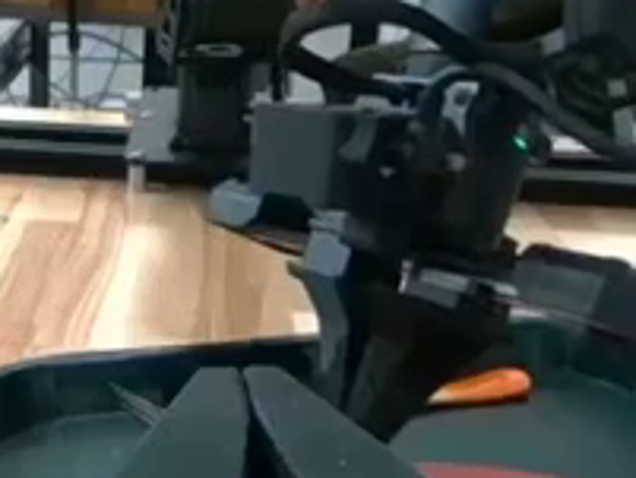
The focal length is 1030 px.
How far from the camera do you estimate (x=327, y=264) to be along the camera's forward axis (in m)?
0.38

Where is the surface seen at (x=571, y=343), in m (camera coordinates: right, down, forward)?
(0.123, 0.052, 0.534)

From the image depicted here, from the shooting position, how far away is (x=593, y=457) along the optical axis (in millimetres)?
465

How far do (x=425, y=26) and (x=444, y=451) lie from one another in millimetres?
186

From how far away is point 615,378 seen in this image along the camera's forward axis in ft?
1.73

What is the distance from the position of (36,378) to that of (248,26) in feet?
1.12

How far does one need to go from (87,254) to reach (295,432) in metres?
0.54

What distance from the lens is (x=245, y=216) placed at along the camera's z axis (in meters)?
0.42

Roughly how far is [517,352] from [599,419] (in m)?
0.05

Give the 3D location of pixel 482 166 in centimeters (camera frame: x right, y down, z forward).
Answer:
(5.6, -2.6, 37.4)

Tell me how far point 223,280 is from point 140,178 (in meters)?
0.16

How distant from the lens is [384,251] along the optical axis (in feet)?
1.23

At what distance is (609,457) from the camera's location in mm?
466

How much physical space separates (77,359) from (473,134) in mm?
201

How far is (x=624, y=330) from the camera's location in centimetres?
34.2

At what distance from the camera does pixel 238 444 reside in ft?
0.28

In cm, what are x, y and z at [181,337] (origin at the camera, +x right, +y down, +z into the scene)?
(-7.1, 5.1, 52.6)

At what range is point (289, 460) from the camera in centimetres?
8.3
